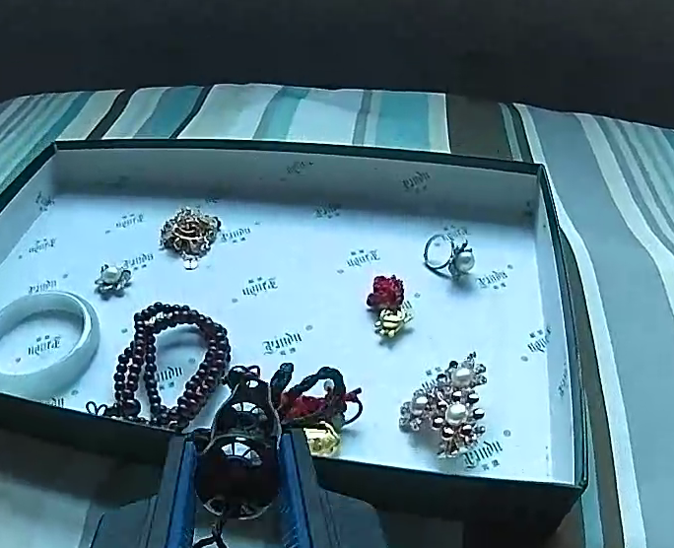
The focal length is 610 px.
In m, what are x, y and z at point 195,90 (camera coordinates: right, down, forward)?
(-0.131, -0.178, 0.548)

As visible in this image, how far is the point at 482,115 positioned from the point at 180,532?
477 millimetres

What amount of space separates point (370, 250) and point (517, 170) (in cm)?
10.4

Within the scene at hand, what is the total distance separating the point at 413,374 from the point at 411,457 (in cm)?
4.5

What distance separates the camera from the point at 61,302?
30.5cm

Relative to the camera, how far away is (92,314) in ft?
0.961

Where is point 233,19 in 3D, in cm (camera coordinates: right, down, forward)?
(-12.5, -33.3, 72.6)

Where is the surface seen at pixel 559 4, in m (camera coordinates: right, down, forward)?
(0.287, -0.333, 0.663)

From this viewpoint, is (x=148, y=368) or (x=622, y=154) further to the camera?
(x=622, y=154)

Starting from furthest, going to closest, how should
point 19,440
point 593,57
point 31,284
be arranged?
1. point 593,57
2. point 31,284
3. point 19,440

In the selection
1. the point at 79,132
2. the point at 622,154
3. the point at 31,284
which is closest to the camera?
the point at 31,284

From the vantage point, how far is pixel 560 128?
49.0cm

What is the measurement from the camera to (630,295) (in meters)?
0.317

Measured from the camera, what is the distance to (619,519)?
0.703 feet

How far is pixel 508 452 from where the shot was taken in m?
0.242

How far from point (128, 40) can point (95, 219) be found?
494 millimetres

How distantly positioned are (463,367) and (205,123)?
1.079 feet

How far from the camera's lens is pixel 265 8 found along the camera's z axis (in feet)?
2.336

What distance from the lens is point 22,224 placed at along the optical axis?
362 mm

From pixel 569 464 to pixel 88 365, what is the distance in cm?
22.7

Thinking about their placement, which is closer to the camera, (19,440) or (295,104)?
(19,440)

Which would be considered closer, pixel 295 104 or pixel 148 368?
pixel 148 368

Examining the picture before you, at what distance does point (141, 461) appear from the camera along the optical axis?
23.7cm
